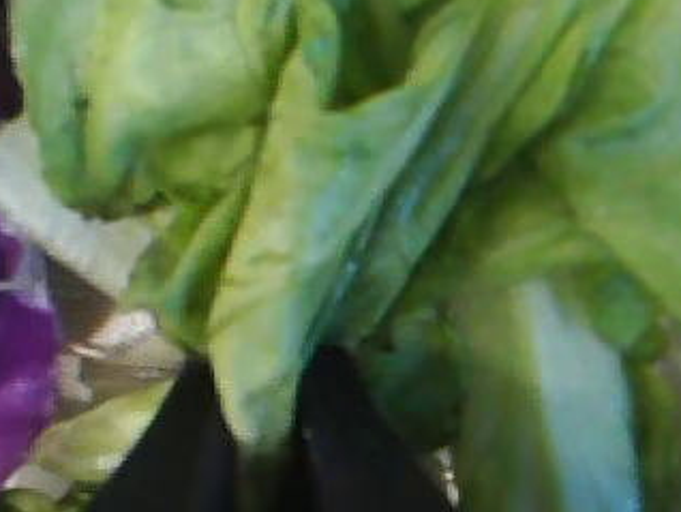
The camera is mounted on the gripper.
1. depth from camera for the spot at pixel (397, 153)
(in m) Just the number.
0.102
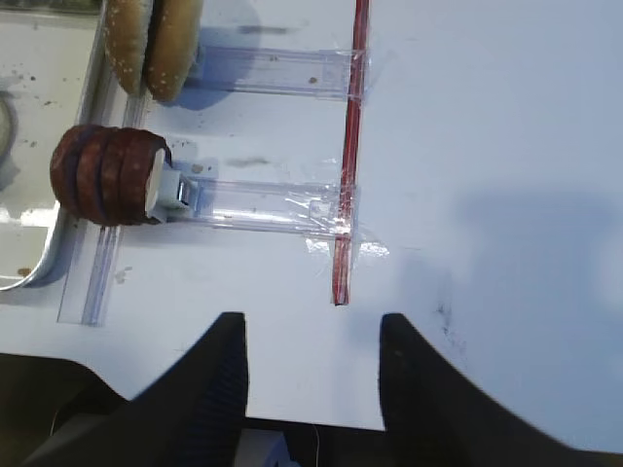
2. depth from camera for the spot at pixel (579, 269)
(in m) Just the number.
0.321
